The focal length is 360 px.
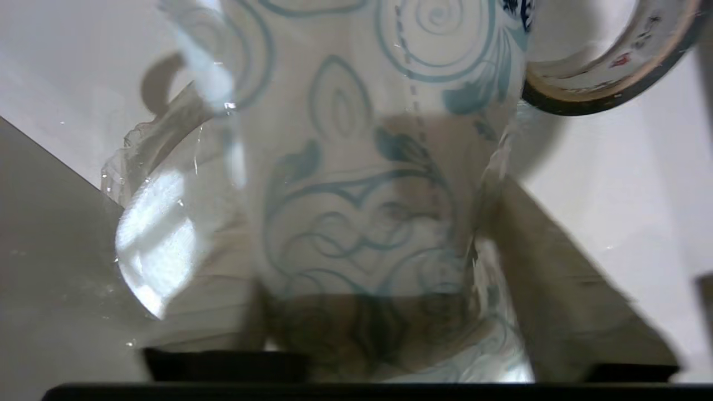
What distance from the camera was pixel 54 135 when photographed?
0.282 metres

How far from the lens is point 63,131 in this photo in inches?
11.04

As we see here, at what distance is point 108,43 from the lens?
24.6 cm

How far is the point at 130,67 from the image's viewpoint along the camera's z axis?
250 millimetres

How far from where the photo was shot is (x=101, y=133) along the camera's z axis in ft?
0.910
